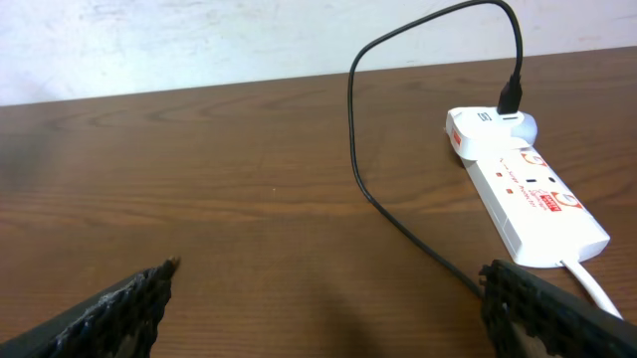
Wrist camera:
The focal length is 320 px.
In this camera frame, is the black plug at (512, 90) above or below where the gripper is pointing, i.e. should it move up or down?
up

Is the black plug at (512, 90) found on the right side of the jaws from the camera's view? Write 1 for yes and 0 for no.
1

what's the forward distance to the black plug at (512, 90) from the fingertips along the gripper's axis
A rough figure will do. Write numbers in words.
twenty-two centimetres

